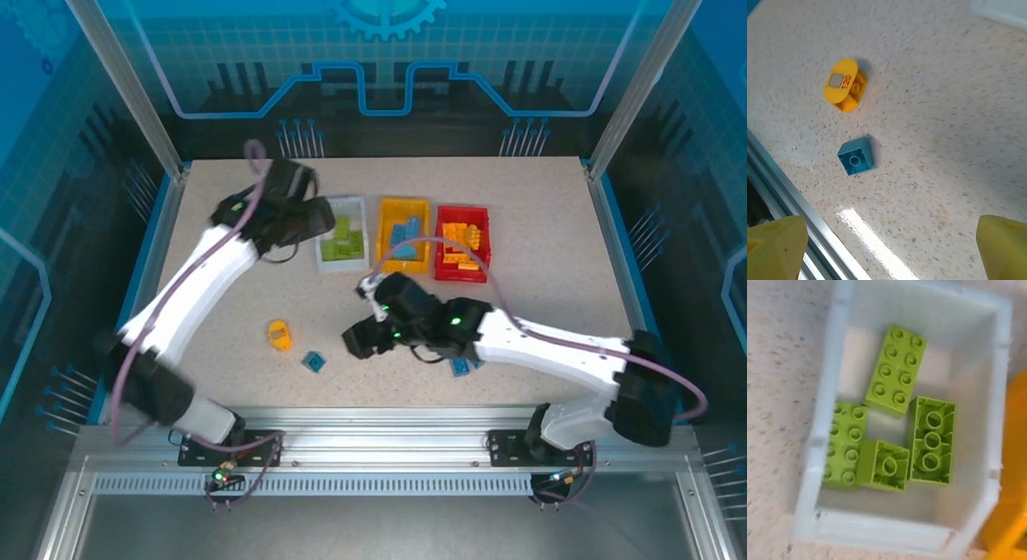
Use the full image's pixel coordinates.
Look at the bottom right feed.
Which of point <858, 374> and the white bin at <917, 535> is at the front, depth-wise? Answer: the white bin at <917, 535>
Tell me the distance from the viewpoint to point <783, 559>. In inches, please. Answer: about 12.3 inches
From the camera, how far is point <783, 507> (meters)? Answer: about 0.323 meters
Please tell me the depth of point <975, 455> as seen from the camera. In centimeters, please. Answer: about 30.1 centimeters
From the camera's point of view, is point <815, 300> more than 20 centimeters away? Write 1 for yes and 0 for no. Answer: 1
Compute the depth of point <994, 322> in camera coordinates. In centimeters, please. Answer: about 31.7 centimeters
